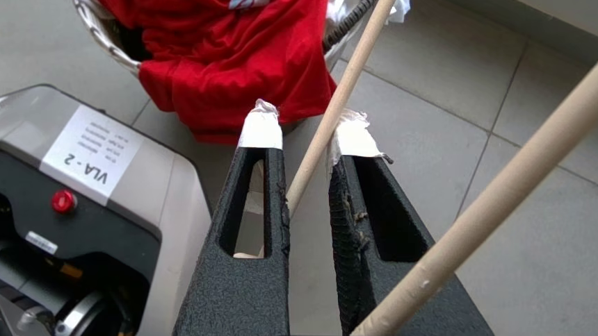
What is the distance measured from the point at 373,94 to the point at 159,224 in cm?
50.0

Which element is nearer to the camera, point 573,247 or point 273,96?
point 273,96

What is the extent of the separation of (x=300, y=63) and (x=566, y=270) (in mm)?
635

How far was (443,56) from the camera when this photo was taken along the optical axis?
2.915ft

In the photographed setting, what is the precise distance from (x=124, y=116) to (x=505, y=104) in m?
0.716

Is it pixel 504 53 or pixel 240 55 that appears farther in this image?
pixel 504 53

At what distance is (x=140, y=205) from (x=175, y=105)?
0.135 m

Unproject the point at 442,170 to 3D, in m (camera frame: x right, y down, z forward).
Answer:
(0.258, 0.003, 0.843)

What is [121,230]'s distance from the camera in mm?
534

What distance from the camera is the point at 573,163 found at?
860mm

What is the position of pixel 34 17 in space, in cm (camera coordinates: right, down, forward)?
(-53.0, -30.1, 84.8)

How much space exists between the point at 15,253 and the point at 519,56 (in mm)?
921

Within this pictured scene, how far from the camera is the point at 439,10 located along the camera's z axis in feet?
2.974

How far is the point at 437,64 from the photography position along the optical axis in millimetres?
884

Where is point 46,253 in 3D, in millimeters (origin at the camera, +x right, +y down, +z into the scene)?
(-310, 105, 539)

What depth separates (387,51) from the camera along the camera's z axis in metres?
0.886

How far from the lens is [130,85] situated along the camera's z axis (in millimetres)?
833

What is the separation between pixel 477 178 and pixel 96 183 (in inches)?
25.37

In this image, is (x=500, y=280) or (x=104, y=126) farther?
(x=500, y=280)

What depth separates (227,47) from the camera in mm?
486

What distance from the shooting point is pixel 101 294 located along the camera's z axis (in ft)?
1.916
